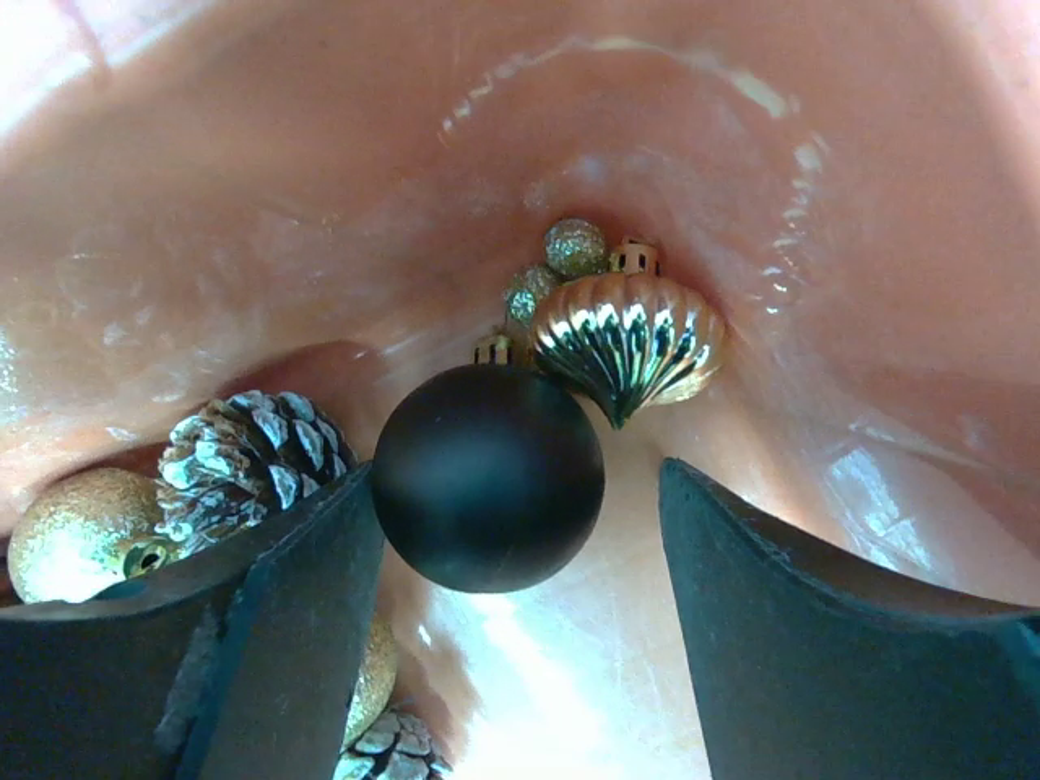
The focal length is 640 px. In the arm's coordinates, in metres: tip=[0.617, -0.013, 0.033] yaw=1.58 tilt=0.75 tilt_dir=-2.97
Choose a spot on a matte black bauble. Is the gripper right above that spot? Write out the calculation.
Matte black bauble: at (489, 480)
Spot straight below the gripper: (518, 479)
Error right in the image ~ 0.000 m
Error up in the image ~ 0.009 m
Image right, in the arm's axes = (cos(yaw), sin(yaw)) = (cos(1.58), sin(1.58)) = (-0.009, 1.000)
Image up, in the arm's axes = (-sin(yaw), cos(yaw)) = (-1.000, -0.009)
Move = error right * image right + error up * image up = 0.000 * (-0.009, 1.000) + 0.009 * (-1.000, -0.009) = (-0.009, 0.000) m
New position = tip + move = (0.617, -0.013) + (-0.009, 0.000) = (0.608, -0.013) m
Length of the move = sqrt((-0.009)**2 + 0.000**2) = 0.009 m
Lined up (within 0.02 m)? 0.009 < 0.02, so yes
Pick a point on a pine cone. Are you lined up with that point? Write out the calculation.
Pine cone: at (254, 454)
Spot straight below the gripper: (518, 479)
Error right in the image ~ -0.051 m
Error up in the image ~ 0.010 m
Image right, in the arm's axes = (cos(yaw), sin(yaw)) = (cos(1.58), sin(1.58)) = (-0.009, 1.000)
Image up, in the arm's axes = (-sin(yaw), cos(yaw)) = (-1.000, -0.009)
Move = error right * image right + error up * image up = -0.051 * (-0.009, 1.000) + 0.010 * (-1.000, -0.009) = (-0.010, -0.051) m
New position = tip + move = (0.617, -0.013) + (-0.010, -0.051) = (0.607, -0.064) m
Length of the move = sqrt((-0.010)**2 + (-0.051)**2) = 0.052 m
Lined up (within 0.02 m)? 0.052 >= 0.02, so no
